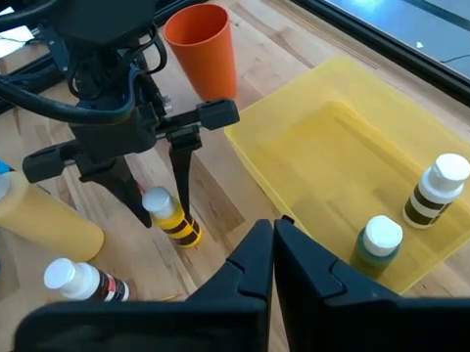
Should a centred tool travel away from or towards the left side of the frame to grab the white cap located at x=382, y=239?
away from

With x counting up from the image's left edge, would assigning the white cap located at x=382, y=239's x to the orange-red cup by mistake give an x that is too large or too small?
too large

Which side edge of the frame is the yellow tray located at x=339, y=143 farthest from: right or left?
left

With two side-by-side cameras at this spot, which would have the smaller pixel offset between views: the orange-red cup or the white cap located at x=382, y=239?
the orange-red cup

